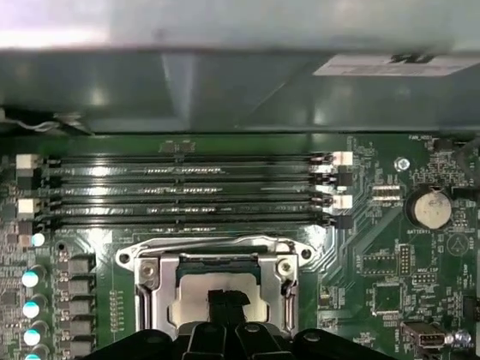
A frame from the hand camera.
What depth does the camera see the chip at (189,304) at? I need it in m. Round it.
Approximately 0.17 meters

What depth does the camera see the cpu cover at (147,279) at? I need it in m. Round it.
Approximately 0.17 meters

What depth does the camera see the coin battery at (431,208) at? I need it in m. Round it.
Approximately 0.17 meters

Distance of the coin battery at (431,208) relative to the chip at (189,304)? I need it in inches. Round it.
Approximately 5 inches

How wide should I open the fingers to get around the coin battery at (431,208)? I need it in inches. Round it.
Approximately 1 inch

